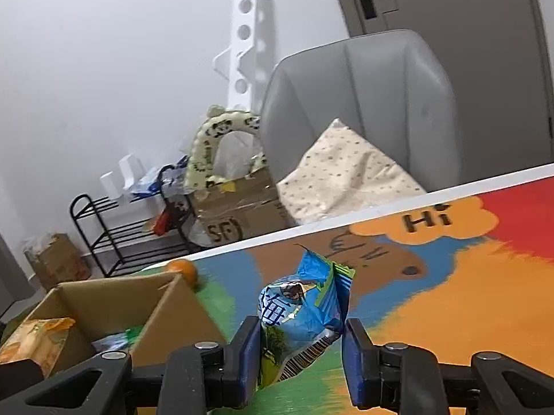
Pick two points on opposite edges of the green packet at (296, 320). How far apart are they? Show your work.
Physical span: about 2.7 cm
Endpoints: (258, 313), (343, 329)
Apparent span = sqrt((343 - 258)^2 + (329 - 313)^2) = 86 px
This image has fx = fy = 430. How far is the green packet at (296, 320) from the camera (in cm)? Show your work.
Distance from the camera = focal length * physical span / apparent span = 430 * 2.7 / 86 = 13.5 cm
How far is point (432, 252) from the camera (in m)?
0.40
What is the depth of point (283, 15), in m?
1.69
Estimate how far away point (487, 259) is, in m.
0.37
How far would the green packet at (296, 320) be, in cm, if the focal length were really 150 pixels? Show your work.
Distance from the camera = focal length * physical span / apparent span = 150 * 2.7 / 86 = 4.7 cm
